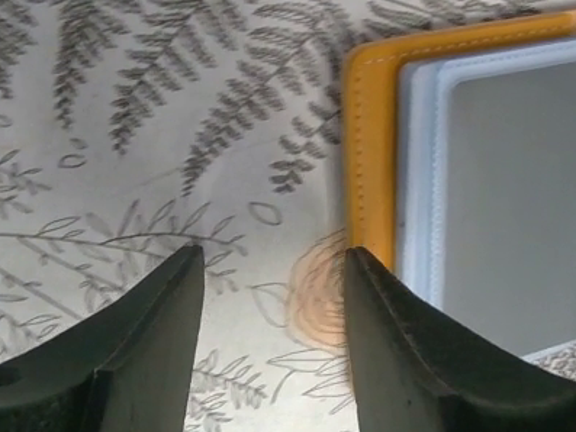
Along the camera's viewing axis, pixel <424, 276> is 159 mm out.
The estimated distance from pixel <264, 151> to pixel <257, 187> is 9 mm.
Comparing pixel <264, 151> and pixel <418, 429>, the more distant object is pixel <264, 151>.
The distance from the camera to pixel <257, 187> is 147 mm.
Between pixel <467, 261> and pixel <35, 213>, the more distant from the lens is pixel <467, 261>.
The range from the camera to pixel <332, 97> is 142 mm.
